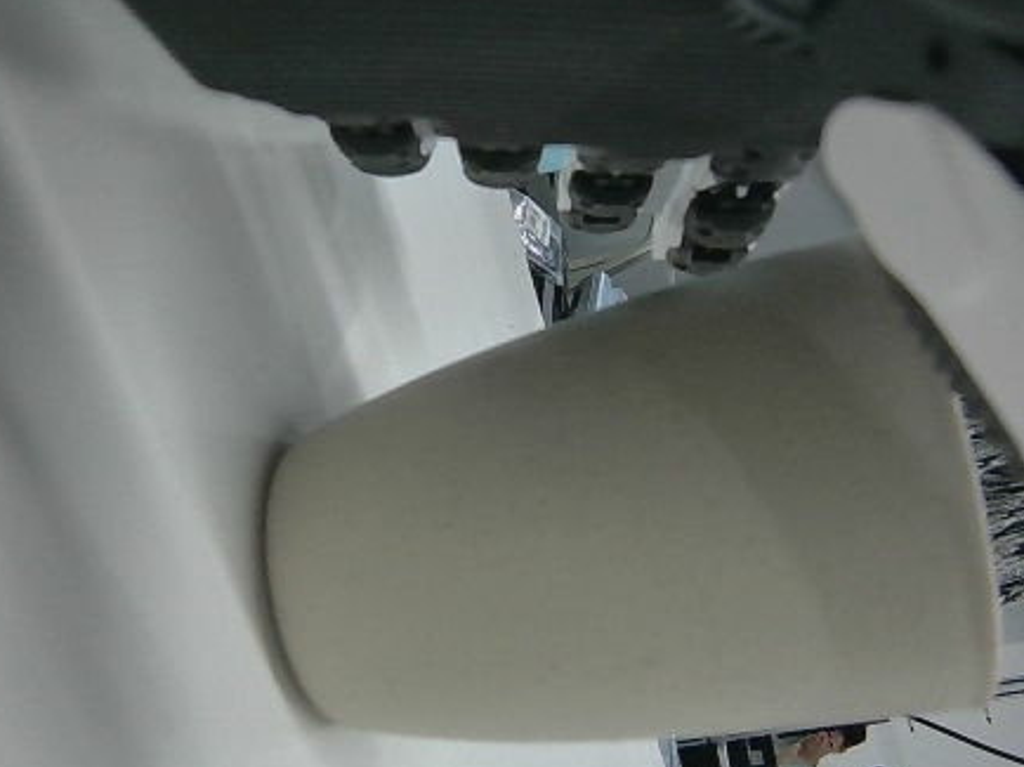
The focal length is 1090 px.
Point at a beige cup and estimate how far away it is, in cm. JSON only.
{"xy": [687, 513], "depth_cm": 14.8}
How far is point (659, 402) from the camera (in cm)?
15.3
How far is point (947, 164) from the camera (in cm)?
8.3
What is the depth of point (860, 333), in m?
0.148
